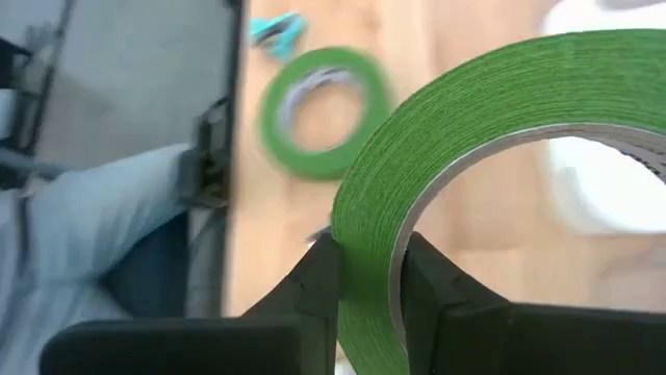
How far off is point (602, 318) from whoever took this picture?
About 0.035 metres.
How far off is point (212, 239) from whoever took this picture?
About 0.325 metres.
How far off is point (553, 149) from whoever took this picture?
About 0.247 metres.
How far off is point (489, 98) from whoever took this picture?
About 0.074 metres.
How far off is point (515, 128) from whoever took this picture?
About 0.073 metres.
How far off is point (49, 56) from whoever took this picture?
About 2.022 metres.
